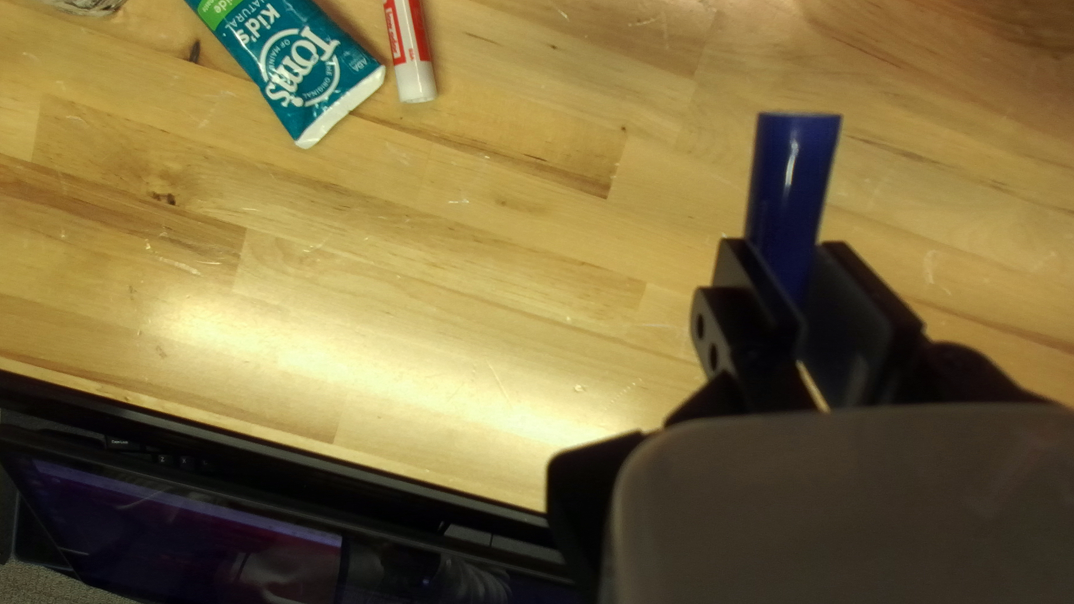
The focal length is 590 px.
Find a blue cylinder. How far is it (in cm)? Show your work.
Location: (796, 141)
Endpoints: (749, 196), (821, 210)
Span in the image = √((821 − 749)² + (210 − 196)²) = 73 px
True span ≈ 1.7 cm
Distance = focal length × true span ÷ span in the image = 590 × 1.7 ÷ 73 = 13.7 cm
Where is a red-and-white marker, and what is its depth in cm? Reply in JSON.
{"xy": [411, 57], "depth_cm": 27.8}
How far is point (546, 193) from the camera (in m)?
0.310
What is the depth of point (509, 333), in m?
0.326
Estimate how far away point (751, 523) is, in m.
0.066
